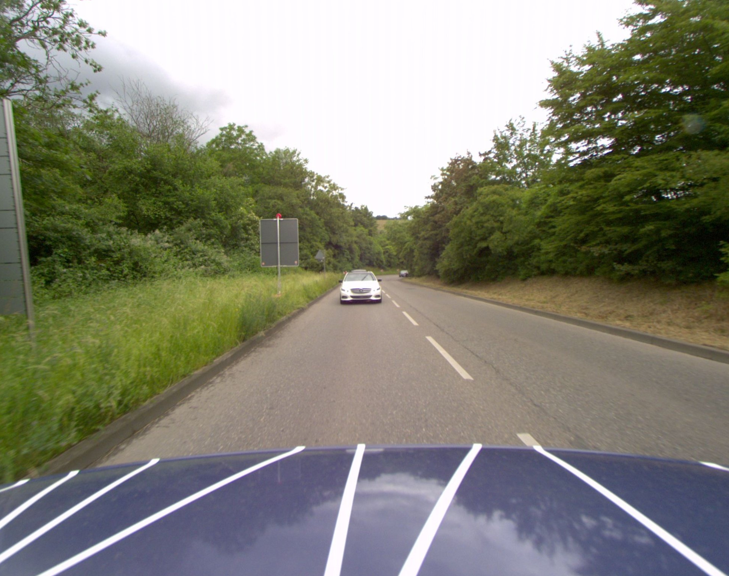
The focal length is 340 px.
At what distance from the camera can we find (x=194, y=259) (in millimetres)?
19887

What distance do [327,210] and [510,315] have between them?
4188 centimetres

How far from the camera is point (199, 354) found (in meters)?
5.43

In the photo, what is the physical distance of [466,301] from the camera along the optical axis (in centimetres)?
1605

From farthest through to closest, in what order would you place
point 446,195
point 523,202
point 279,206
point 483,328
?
point 279,206, point 446,195, point 523,202, point 483,328

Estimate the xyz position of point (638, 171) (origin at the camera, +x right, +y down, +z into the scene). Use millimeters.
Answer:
(6460, -2752, 8031)

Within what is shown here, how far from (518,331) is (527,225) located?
9.55m

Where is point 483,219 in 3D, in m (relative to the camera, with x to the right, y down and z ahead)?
(6.14, -3.56, 17.73)

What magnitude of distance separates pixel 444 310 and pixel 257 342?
313 inches

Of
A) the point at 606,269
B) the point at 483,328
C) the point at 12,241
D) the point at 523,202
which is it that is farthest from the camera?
the point at 523,202

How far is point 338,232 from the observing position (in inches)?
2015

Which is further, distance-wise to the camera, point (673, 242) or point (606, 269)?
point (606, 269)

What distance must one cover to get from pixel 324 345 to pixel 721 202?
26.7 ft

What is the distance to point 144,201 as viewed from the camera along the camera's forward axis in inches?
812

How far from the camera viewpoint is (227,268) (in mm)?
21657

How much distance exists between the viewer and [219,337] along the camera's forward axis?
608cm

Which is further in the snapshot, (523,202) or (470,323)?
(523,202)

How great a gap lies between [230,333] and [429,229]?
26.0m

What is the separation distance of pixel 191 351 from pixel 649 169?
10451 mm

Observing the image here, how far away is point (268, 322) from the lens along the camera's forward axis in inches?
342

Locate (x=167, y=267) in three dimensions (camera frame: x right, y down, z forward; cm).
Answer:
(-985, -106, 1708)

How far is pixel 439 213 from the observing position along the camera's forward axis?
26337 mm

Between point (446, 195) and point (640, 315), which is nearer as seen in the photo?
point (640, 315)
